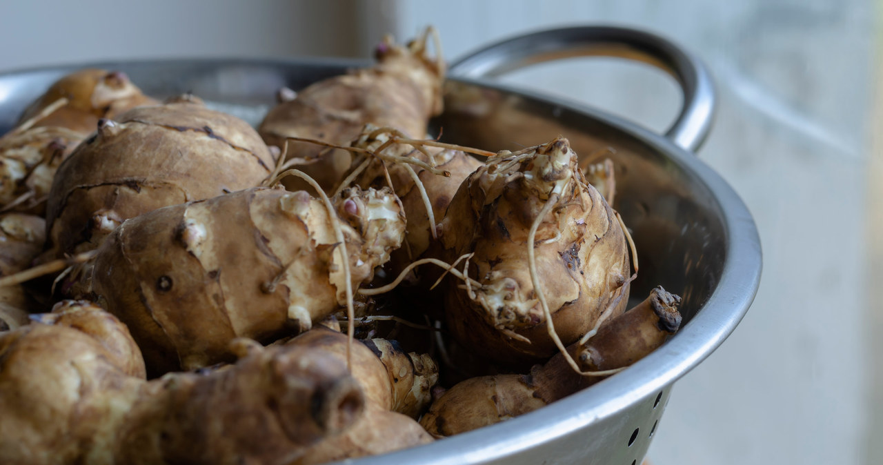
- How wide is the knobby tuber seen at (237, 268) from the gripper's point of view? Round it.
- It's about 0.03 m across.
- How long is the knobby tuber seen at (237, 268) please? Round it.
- It comes to about 0.07 m.
